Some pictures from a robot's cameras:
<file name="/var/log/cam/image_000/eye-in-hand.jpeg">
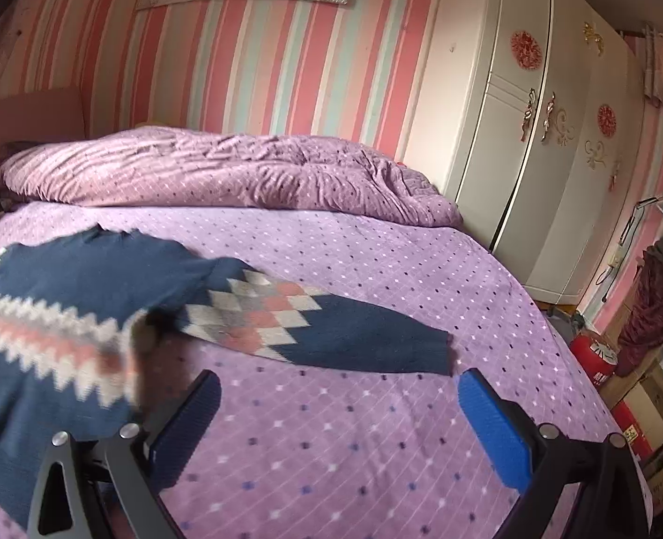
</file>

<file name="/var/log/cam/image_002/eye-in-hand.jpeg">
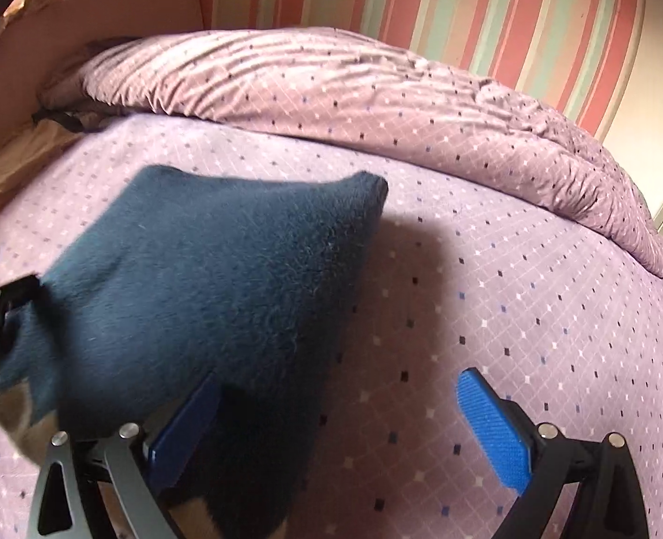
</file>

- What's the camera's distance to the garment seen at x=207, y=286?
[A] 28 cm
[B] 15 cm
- B
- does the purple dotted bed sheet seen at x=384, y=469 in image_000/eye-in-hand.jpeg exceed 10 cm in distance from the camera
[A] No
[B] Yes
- B
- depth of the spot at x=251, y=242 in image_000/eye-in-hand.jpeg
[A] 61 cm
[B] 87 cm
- A
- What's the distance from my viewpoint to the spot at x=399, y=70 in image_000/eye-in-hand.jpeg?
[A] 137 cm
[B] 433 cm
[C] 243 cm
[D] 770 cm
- A
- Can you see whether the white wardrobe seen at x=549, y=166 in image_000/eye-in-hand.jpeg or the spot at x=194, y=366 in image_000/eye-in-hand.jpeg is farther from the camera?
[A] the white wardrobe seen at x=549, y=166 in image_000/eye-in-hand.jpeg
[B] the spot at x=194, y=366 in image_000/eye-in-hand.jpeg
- A
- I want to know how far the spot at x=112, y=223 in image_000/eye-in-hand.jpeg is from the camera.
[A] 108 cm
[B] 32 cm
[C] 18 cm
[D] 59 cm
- D
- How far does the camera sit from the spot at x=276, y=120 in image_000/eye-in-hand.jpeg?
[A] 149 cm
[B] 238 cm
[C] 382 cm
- A
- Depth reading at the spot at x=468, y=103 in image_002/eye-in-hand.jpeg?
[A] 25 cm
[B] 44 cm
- B
